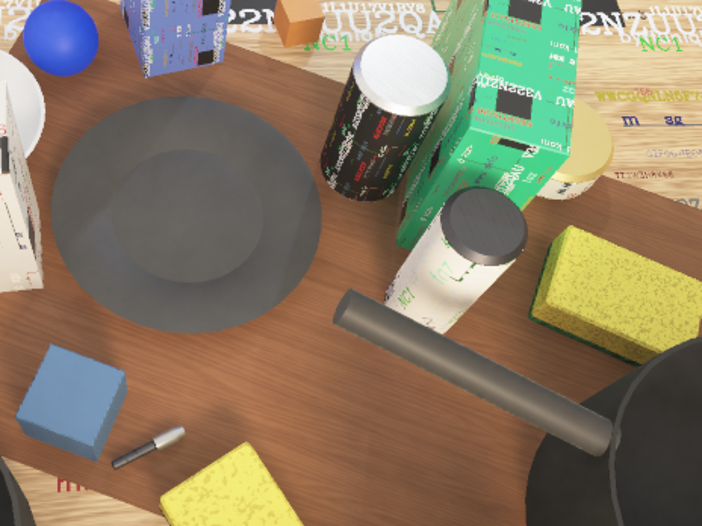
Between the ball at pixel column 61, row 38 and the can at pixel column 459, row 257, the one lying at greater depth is the ball.
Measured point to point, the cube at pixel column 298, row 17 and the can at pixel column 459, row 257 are 285 millimeters apart.
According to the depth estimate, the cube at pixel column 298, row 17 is 656 millimeters from the camera.
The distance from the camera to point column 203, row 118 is 617 millimeters.
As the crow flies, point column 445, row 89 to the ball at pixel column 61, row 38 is 281 millimeters.
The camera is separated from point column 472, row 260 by 476 millimeters.
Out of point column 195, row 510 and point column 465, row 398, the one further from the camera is point column 465, row 398.
